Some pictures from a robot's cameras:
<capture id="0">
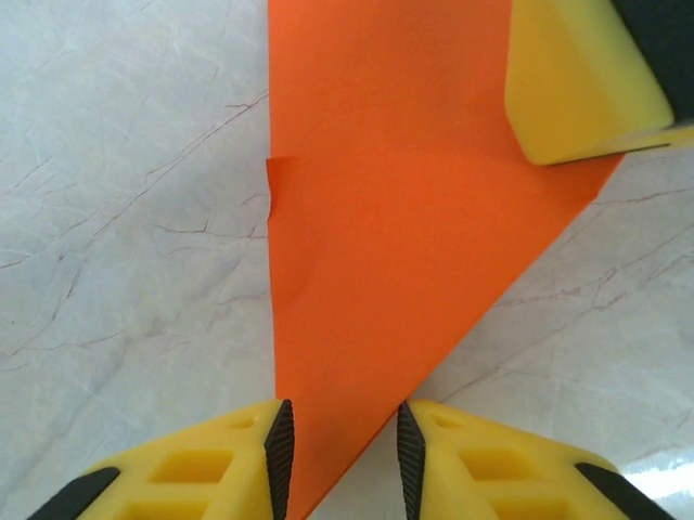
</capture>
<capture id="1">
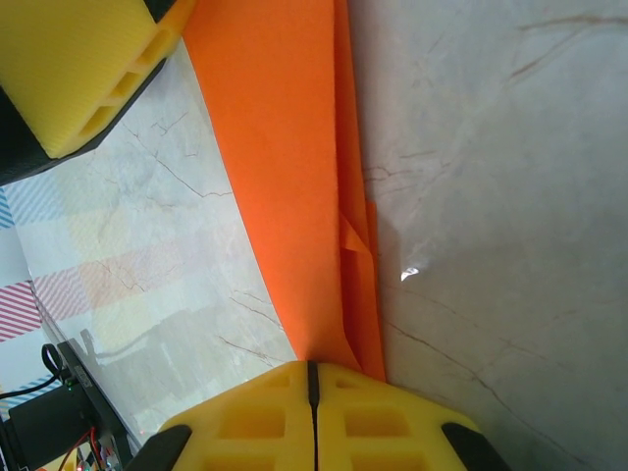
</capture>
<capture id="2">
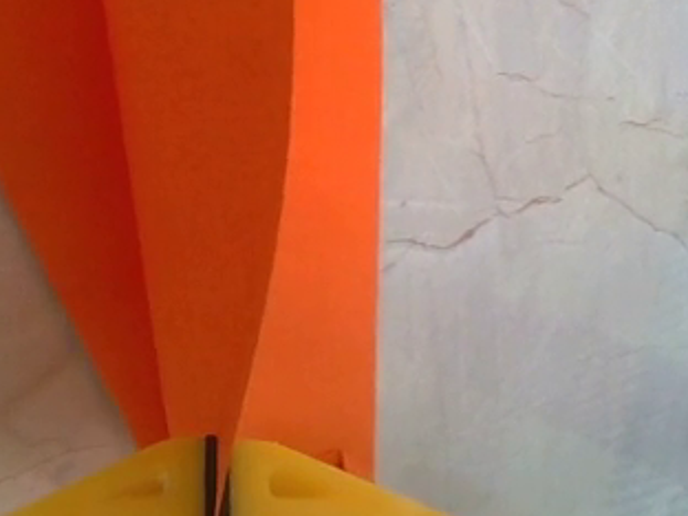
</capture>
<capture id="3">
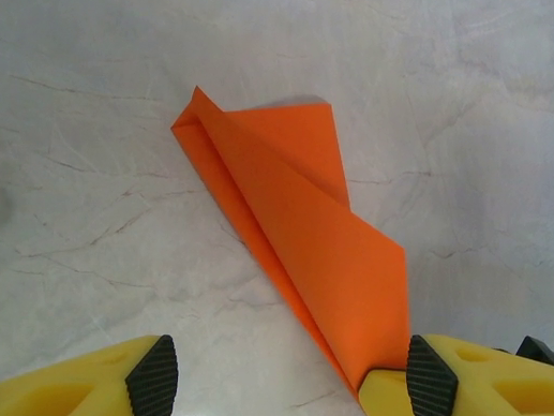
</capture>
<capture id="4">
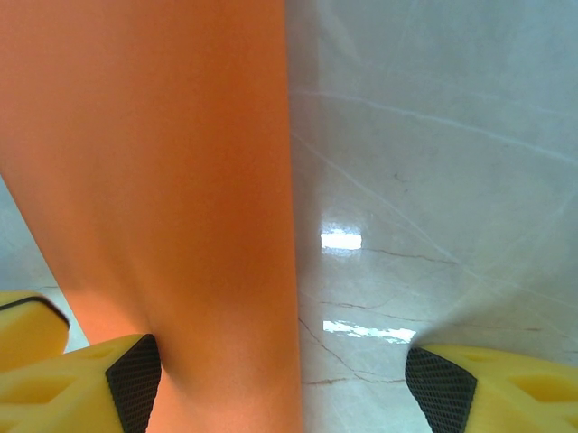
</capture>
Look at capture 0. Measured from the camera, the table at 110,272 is 13.0 centimeters away.
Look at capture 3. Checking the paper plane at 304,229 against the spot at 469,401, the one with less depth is the spot at 469,401.
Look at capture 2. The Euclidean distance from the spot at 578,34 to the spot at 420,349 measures 7.3 centimeters.
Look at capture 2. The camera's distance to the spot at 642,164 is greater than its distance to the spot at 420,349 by 5.2 centimeters.
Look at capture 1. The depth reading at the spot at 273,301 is 9.5 centimeters.
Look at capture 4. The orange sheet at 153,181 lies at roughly 7.5 centimeters from the camera.
